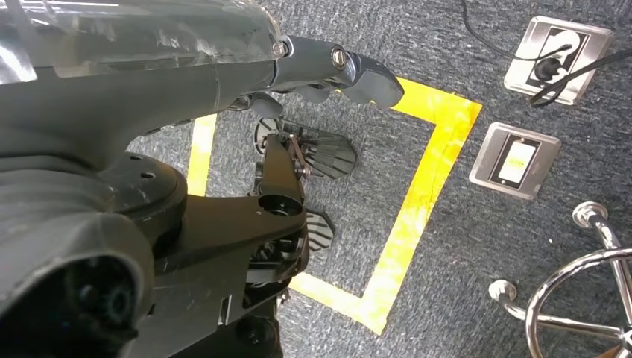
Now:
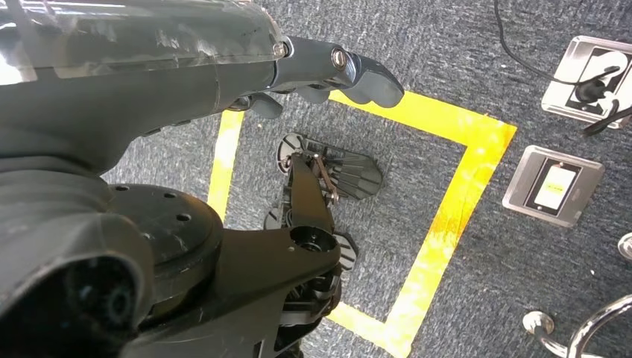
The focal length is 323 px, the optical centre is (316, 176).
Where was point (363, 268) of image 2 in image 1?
[340, 245]
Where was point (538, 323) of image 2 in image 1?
[502, 290]
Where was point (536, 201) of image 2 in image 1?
[500, 175]
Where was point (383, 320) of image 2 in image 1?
[360, 295]
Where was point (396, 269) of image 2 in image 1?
[371, 246]
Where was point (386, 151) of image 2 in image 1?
[359, 130]
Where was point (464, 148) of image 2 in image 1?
[433, 126]
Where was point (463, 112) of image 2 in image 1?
[431, 91]
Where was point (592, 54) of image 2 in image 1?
[549, 33]
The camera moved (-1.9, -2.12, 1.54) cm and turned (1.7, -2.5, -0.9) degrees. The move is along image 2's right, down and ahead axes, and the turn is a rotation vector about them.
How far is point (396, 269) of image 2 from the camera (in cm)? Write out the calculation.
In image 1: (371, 246)
Lens distortion: small
Corrected for the turn = (371, 246) rotated by (-1.7, 2.5, 0.9) degrees = (385, 258)
Shift in x = 385 − 396 = -11 px
Pixels from centre = 385 − 316 = 69 px
Depth = (focal length × move right − pixels from centre × move ahead) / shift = (323 × (-1.9) − 69 × 1.54) / (-11) = (-613.7 − 106.26) / (-11) = -719.96 / (-11) = 65.5 cm
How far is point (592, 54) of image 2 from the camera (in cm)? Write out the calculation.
In image 1: (549, 33)
Lens distortion: small
Corrected for the turn = (549, 33) rotated by (-1.7, 2.5, 0.9) degrees = (570, 44)
Shift in x = 570 − 592 = -22 px
Pixels from centre = 570 − 316 = 254 px
Depth = (focal length × move right − pixels from centre × move ahead) / shift = (323 × (-1.9) − 254 × 1.54) / (-22) = (-613.7 − 391.16) / (-22) = -1004.86 / (-22) = 45.7 cm
